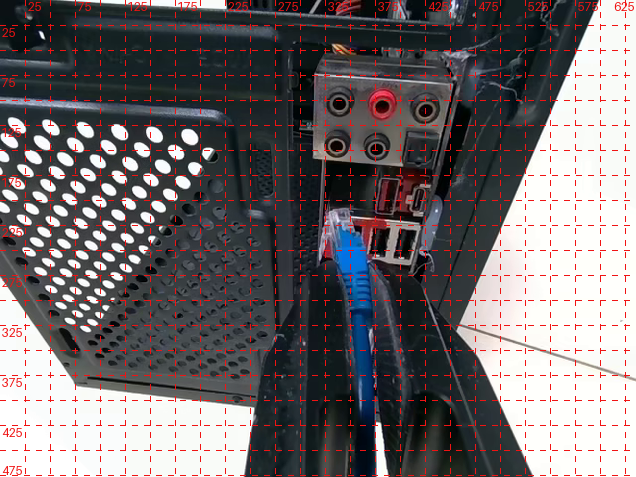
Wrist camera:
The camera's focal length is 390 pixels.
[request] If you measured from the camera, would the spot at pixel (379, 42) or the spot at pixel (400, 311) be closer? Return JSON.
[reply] {"value": "spot at pixel (400, 311)"}
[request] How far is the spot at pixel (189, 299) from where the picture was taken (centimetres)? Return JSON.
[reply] {"value_cm": 16.2}
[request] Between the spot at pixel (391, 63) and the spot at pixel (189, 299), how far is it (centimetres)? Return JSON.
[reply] {"value_cm": 11.7}
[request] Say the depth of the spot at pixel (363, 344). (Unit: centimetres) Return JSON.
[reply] {"value_cm": 8.3}
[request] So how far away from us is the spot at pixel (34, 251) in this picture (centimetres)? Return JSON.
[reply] {"value_cm": 15.1}
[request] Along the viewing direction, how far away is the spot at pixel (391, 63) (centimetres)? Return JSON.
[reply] {"value_cm": 11.1}
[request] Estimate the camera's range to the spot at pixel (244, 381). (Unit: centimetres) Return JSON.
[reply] {"value_cm": 19.8}
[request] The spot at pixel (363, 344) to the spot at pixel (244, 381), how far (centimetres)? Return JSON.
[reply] {"value_cm": 13.3}
